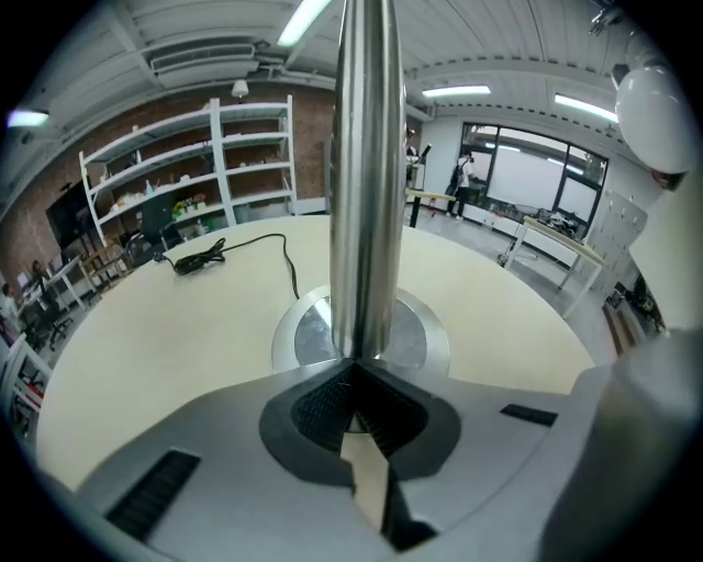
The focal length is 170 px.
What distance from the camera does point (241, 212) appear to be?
2.06 metres

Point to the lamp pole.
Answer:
[365, 165]

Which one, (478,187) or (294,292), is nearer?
(294,292)

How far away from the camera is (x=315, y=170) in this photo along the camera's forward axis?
2.74 metres

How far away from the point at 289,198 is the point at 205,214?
1390mm

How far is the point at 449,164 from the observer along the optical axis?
3.51 m

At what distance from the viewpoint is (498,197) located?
9.697 ft

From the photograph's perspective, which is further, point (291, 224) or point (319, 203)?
point (319, 203)

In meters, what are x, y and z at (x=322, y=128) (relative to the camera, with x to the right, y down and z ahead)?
(-0.571, -2.691, 2.341)

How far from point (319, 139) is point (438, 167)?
130.43 inches

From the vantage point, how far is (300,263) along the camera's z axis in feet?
0.88

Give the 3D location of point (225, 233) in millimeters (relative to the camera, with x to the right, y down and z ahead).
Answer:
(-366, -129, 393)

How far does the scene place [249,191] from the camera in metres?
2.27

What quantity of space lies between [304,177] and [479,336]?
11.000 ft

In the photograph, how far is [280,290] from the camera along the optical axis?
21.0 cm

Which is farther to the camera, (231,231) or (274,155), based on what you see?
(274,155)

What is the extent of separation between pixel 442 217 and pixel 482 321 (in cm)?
432.7

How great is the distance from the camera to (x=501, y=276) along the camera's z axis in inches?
10.28
